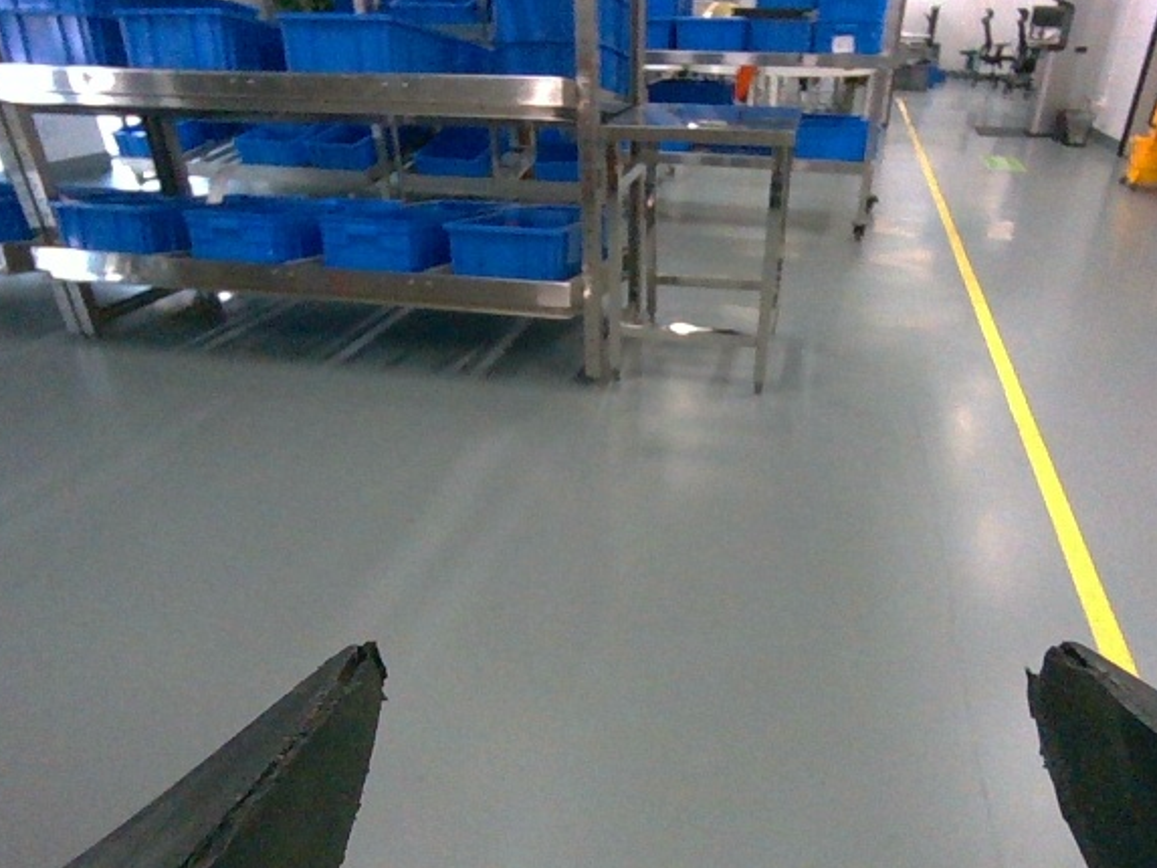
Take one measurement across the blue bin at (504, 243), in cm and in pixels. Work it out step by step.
True size ≈ 38.4 cm
Opposite edges: (451, 243), (580, 243)
Size in the image = 580 − 451 = 129 px
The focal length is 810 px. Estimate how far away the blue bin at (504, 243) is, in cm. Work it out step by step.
Distance from the camera = focal length × true size / size in the image = 810 × 38.4 / 129 = 241.1 cm
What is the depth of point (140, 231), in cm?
258.5
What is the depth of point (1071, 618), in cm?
163.9
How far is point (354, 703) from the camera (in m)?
0.089
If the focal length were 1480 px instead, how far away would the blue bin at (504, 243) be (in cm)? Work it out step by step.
Distance from the camera = focal length × true size / size in the image = 1480 × 38.4 / 129 = 440.6 cm
